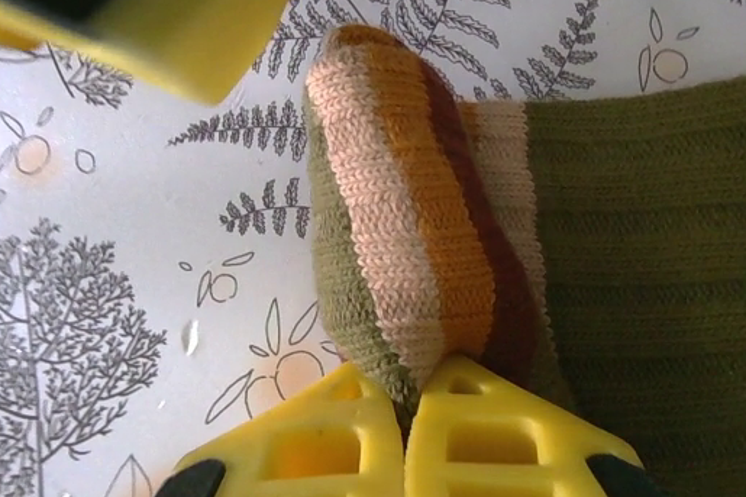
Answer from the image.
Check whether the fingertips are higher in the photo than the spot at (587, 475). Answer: yes
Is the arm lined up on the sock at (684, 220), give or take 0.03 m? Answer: no
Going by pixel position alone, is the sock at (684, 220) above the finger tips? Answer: yes
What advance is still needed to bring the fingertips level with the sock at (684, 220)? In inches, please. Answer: ~1.0 in
